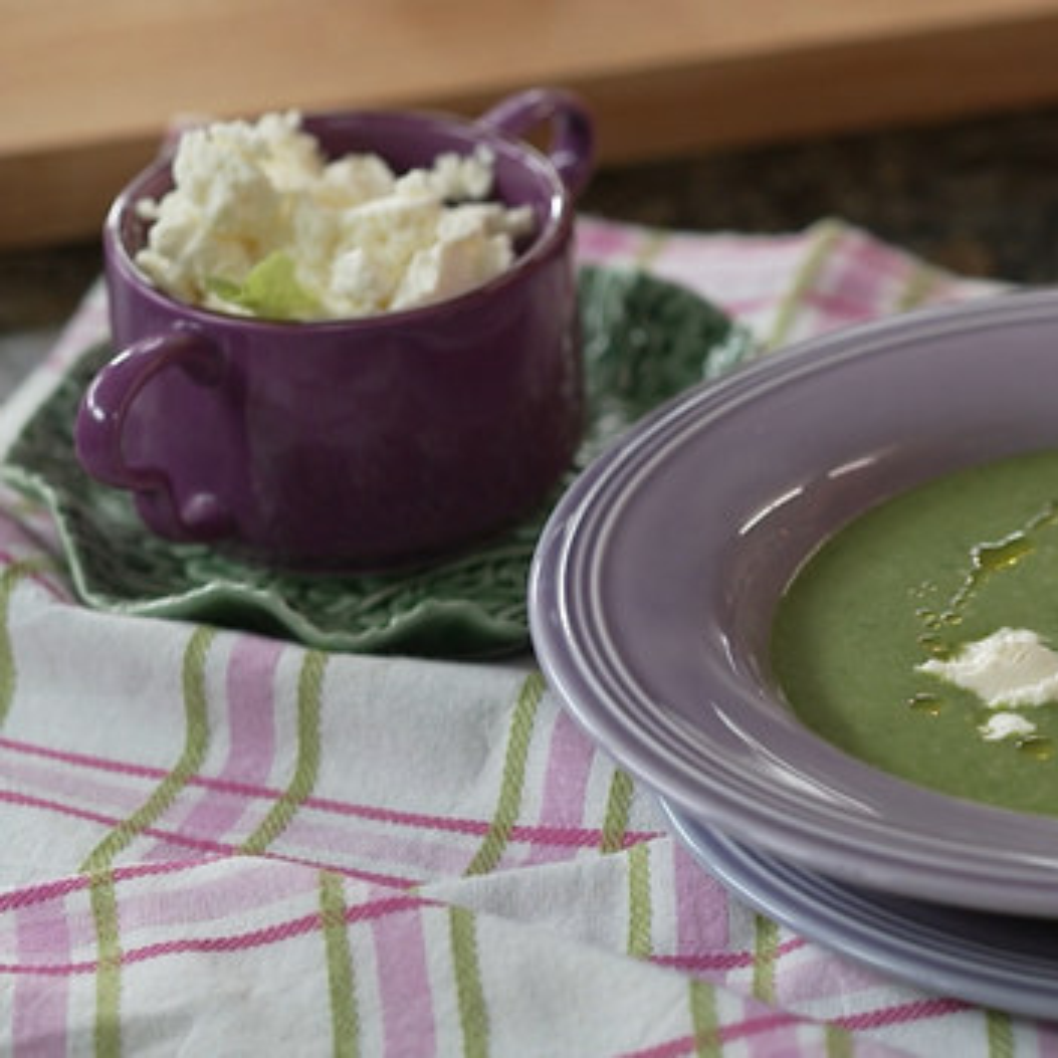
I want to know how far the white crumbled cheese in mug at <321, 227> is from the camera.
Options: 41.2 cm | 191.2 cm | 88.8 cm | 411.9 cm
88.8 cm
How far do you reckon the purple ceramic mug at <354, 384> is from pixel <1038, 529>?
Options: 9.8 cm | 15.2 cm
15.2 cm
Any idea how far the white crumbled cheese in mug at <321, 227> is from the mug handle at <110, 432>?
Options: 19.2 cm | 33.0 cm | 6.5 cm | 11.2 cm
6.5 cm
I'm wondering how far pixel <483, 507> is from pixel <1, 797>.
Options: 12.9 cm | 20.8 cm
12.9 cm
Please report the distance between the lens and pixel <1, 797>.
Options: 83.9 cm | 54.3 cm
83.9 cm
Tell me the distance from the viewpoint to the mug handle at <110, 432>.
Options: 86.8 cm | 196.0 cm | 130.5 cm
86.8 cm
